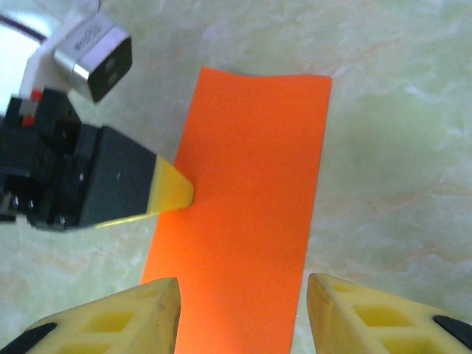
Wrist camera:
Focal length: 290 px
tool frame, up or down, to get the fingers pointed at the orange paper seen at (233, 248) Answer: down
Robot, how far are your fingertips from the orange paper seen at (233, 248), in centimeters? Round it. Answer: 11
